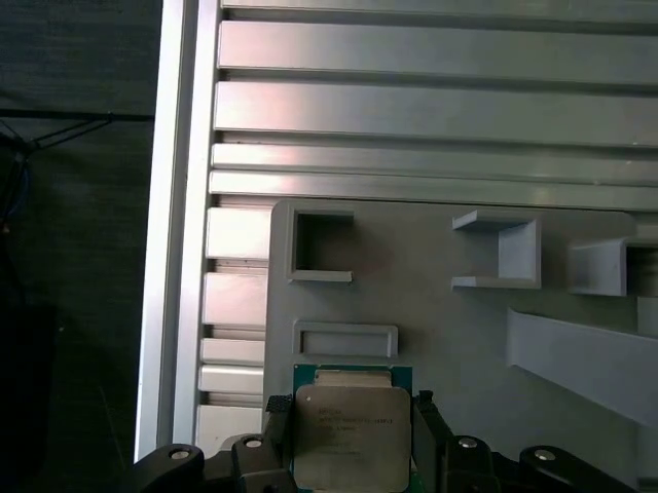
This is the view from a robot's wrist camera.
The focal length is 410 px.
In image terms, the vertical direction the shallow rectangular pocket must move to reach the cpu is down.
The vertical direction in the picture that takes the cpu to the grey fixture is up.
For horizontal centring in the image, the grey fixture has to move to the left.
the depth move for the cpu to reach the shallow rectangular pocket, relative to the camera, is farther
